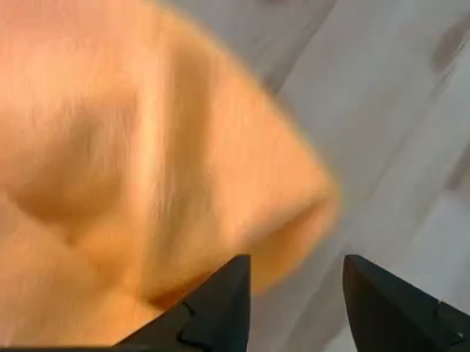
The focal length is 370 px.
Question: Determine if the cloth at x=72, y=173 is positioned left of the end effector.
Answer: Yep

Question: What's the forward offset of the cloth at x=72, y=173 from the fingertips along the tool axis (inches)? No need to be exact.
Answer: 2 in

